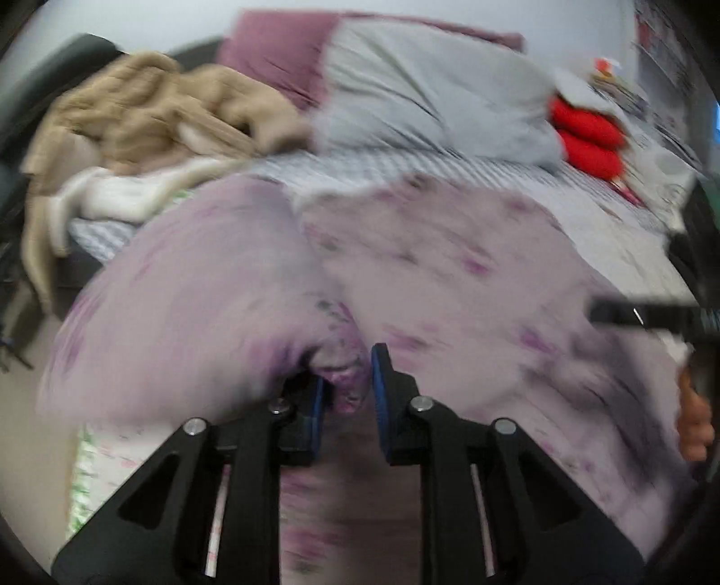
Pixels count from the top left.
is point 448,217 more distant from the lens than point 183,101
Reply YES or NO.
NO.
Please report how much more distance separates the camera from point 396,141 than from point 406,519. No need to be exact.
About 42cm.
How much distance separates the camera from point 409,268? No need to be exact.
About 33cm.
